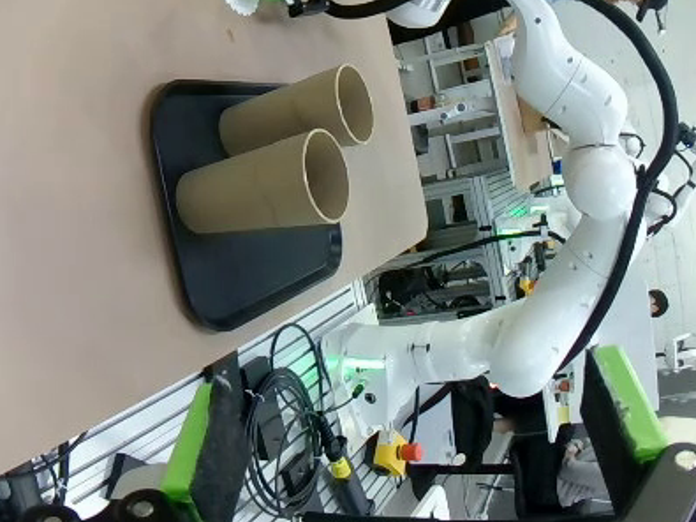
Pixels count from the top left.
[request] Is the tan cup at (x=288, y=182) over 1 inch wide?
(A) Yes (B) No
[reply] (A)
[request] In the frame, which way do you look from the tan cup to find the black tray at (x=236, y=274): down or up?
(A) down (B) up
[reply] (A)
